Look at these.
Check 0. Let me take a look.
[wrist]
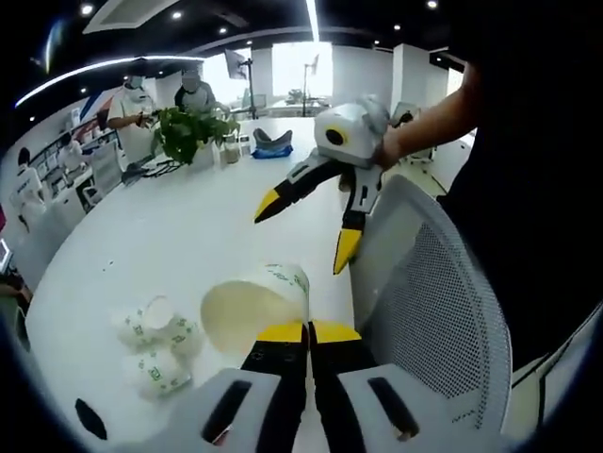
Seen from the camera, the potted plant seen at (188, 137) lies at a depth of 0.61 m.
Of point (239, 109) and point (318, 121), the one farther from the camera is point (239, 109).
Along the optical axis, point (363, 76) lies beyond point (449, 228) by 3.89 m.
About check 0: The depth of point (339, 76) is 4.21 m.
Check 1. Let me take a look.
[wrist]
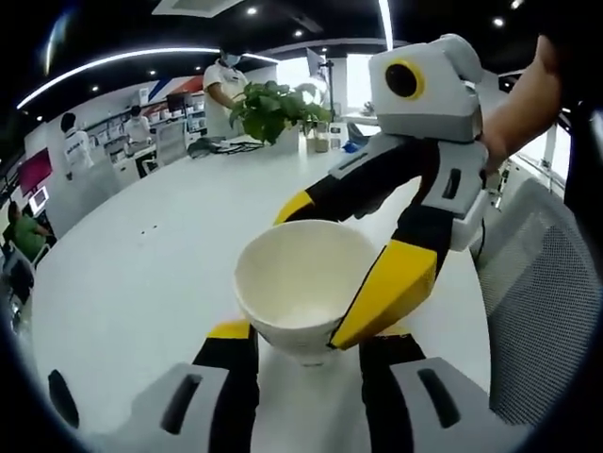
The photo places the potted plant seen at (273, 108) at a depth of 0.58 m.
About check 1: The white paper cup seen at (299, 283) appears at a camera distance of 0.11 m.
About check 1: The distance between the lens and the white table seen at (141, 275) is 0.23 m.
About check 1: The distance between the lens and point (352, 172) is 0.14 m.
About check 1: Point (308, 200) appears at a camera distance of 0.14 m.
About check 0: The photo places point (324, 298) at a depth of 0.31 m.
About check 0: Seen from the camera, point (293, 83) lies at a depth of 4.27 m.
